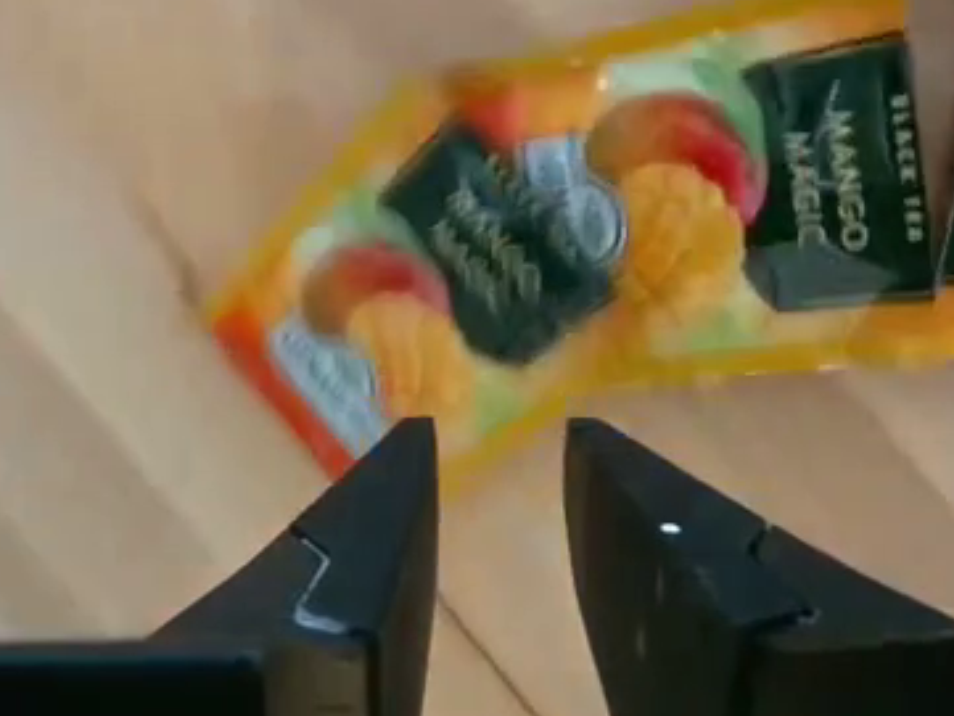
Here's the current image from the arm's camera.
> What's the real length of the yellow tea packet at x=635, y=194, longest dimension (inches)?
approx. 5.3 inches
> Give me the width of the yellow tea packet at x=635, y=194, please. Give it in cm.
approx. 6.0 centimetres
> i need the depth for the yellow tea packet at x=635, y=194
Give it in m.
approx. 0.151 metres
